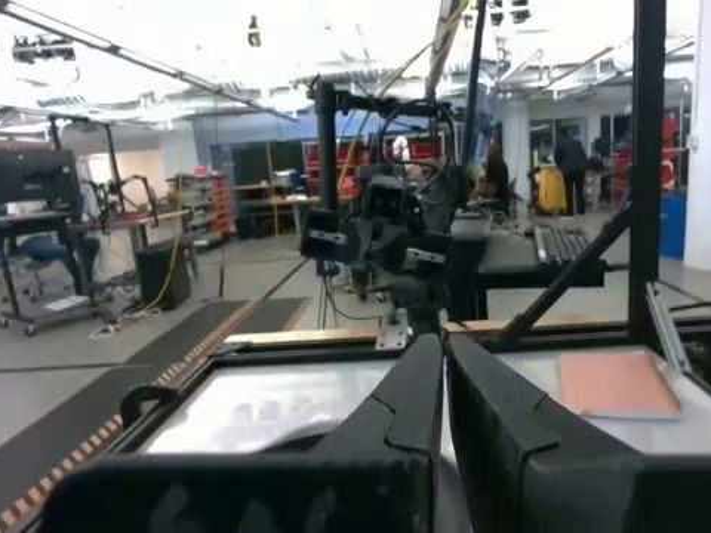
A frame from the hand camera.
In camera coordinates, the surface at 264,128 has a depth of five hundred seventy-two centimetres.
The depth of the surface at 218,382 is ninety centimetres.
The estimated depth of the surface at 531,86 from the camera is five hundred five centimetres.
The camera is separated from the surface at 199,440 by seventy centimetres.
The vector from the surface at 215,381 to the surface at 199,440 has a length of twenty-one centimetres.
